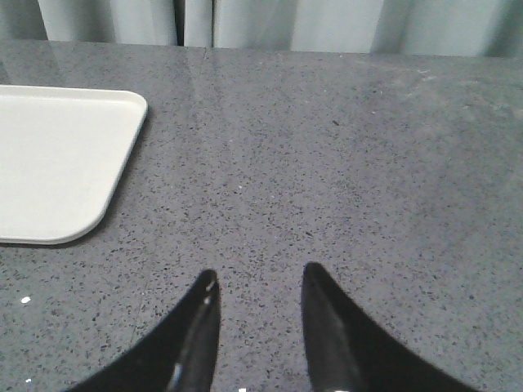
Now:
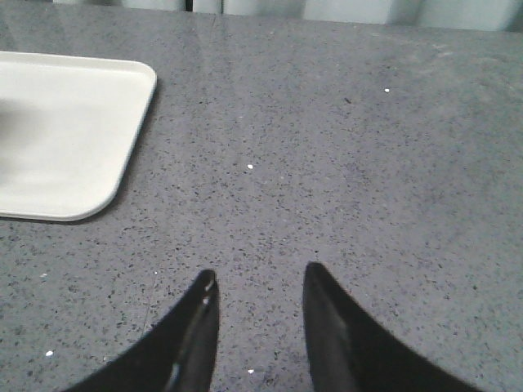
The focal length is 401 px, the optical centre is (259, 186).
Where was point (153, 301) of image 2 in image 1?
[139, 323]
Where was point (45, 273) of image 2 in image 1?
[27, 297]
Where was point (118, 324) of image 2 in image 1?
[103, 347]
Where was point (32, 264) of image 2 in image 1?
[14, 289]
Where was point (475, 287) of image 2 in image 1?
[471, 297]
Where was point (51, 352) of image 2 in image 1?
[29, 379]
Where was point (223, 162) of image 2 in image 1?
[213, 184]
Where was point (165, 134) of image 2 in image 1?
[155, 158]
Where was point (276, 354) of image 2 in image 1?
[269, 372]
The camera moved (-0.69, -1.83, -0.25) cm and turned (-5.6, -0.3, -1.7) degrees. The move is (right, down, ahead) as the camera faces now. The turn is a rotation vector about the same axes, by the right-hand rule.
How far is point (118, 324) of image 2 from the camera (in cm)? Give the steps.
In image 1: (103, 347)
Lens distortion: small
Without the rotation = (103, 347) rotated by (5.6, 0.3, 1.7) degrees = (106, 298)
Disparity in y = 298 - 324 = -26 px
Pixels from centre = 298 - 186 = 112 px
Depth = (focal length · move down - pixels from centre · move ahead) / disparity = (401 · (-1.83) - 112 · (-0.25)) / (-26) = (-733.83 - (-28)) / (-26) = -705.83 / (-26) = 27.1 cm
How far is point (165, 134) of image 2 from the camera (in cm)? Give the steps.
In image 1: (155, 158)
Lens distortion: small
Without the rotation = (155, 158) rotated by (5.6, 0.3, 1.7) degrees = (157, 115)
Disparity in y = 115 - 134 = -19 px
Pixels from centre = 115 - 186 = -71 px
Depth = (focal length · move down - pixels from centre · move ahead) / disparity = (401 · (-1.83) - (-71) · (-0.25)) / (-19) = (-733.83 - 17.75) / (-19) = -751.58 / (-19) = 39.6 cm
